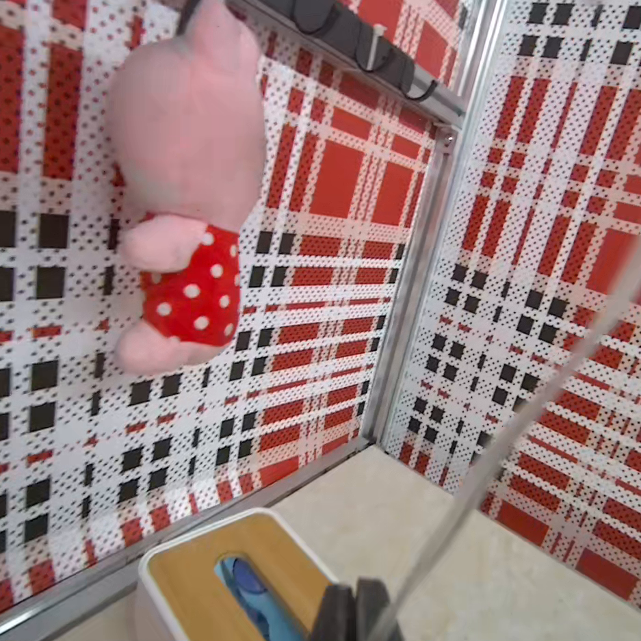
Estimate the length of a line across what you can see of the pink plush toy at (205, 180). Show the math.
True span ≈ 7.5 cm
Endpoints: (127, 183), (261, 179)
Apparent span = √((261 - 127)² + (183 - 179)²) = 134 px
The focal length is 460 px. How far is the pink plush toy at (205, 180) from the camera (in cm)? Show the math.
Depth = focal length · true span / apparent span = 460 · 7.5 / 134 = 25.7 cm
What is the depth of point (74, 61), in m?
0.272
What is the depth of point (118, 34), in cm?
28.4
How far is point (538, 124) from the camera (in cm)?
58.4
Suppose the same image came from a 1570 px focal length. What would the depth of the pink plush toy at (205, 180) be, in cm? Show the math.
Depth = focal length · true span / apparent span = 1570 · 7.5 / 134 = 87.9 cm
